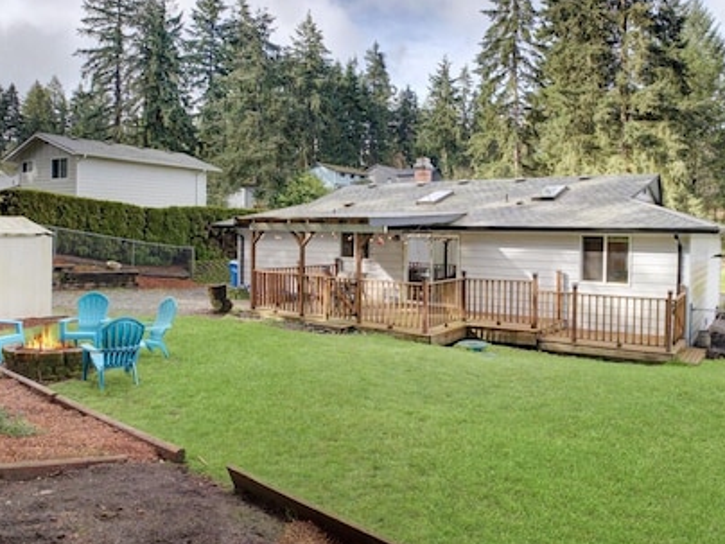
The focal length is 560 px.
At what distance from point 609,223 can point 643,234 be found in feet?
2.36

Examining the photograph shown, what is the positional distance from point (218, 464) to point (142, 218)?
20.3 metres

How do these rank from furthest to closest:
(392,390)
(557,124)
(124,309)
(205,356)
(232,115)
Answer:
(232,115) > (557,124) > (124,309) > (205,356) > (392,390)

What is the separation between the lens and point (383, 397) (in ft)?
23.5

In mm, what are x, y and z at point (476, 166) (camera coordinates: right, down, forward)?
(6861, -6344, 32941)

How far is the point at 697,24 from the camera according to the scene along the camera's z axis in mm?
37089

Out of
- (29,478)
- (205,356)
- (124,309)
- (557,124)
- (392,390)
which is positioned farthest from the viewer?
(557,124)

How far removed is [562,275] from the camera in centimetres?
1245

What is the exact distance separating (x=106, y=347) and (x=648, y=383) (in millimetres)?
7610

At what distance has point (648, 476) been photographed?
468 centimetres

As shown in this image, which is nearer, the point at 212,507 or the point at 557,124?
the point at 212,507

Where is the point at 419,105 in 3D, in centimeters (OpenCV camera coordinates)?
(695, -2020, 6698)

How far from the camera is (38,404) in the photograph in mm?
6920

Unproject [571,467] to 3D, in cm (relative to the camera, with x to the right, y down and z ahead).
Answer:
(185, 172, 489)

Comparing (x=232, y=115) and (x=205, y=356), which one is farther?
(x=232, y=115)

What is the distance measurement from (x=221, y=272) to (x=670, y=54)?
22.6m

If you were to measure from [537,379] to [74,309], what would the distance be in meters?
12.0

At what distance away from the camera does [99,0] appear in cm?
3822

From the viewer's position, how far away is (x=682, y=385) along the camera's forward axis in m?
7.86

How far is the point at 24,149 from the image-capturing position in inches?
1127

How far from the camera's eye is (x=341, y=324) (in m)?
12.7

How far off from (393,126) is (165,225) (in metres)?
44.1

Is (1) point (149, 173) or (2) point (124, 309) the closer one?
(2) point (124, 309)
